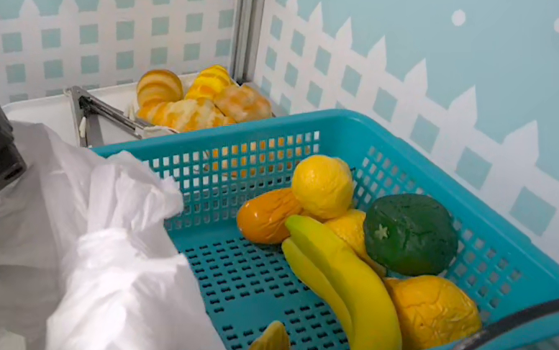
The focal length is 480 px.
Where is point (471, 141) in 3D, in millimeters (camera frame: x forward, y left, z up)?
(549, -172, 34)

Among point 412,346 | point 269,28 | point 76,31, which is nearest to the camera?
point 412,346

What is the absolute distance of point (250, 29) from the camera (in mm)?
819

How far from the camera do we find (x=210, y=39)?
2.696ft

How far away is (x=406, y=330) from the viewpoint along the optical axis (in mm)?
433

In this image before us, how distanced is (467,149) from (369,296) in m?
0.20

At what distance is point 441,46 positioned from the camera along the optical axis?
55.4 cm

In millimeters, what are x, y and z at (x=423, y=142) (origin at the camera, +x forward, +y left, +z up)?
(598, -143, 36)

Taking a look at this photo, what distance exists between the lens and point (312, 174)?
49.8 centimetres

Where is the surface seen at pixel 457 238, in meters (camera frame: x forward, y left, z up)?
(0.473, -0.135, -0.045)

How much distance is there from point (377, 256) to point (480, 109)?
0.566ft

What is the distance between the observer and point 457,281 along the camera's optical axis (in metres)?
0.48

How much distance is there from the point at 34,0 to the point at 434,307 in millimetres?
594

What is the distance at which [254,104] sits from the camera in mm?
681

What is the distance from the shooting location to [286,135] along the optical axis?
53.6 centimetres

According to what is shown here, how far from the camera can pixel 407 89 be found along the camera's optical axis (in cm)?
59.9

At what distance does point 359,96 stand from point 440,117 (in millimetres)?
117

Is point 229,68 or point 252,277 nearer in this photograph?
point 252,277

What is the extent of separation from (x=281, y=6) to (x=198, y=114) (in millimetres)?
239

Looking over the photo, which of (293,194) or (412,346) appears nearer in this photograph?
(412,346)

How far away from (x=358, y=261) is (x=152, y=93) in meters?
0.37

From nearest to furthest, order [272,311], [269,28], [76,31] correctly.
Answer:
[272,311]
[76,31]
[269,28]

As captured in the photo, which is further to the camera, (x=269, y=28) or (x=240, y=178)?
(x=269, y=28)
